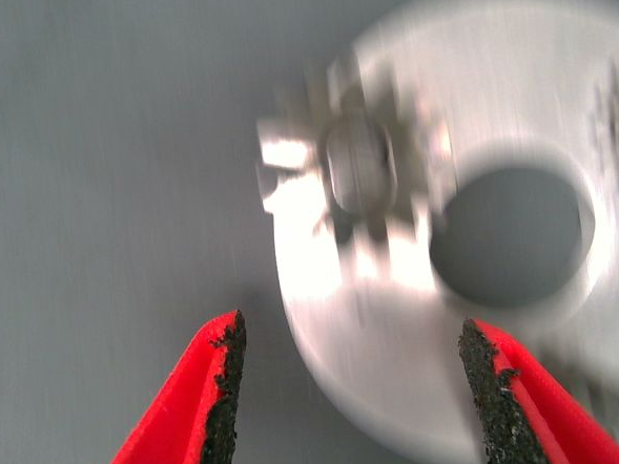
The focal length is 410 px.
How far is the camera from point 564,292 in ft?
0.406

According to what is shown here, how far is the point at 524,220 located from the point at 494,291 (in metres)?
0.023

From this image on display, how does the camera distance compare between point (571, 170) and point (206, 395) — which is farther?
point (571, 170)

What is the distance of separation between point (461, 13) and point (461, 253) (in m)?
0.068

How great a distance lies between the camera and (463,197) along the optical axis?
0.120 m

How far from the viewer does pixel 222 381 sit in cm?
7.8

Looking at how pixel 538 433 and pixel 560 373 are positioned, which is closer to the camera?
pixel 538 433

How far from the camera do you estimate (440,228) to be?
0.120 m

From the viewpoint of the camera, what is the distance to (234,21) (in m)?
0.113

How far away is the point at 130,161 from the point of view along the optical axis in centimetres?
11.6

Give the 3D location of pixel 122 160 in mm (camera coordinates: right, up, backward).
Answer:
(-53, 20, -116)

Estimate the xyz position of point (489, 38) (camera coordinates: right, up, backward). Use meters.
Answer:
(0.050, 0.054, -0.112)

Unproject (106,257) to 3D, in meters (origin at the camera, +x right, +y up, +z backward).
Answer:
(-0.059, -0.007, -0.119)

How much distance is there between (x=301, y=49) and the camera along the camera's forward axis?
0.374 ft

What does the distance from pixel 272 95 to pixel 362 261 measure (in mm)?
54

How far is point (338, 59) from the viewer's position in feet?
0.371

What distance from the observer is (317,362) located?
12.3 cm

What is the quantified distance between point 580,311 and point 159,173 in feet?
0.438

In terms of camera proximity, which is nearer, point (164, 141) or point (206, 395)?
point (206, 395)

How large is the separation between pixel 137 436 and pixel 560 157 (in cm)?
12.8

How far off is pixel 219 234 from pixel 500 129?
87 mm
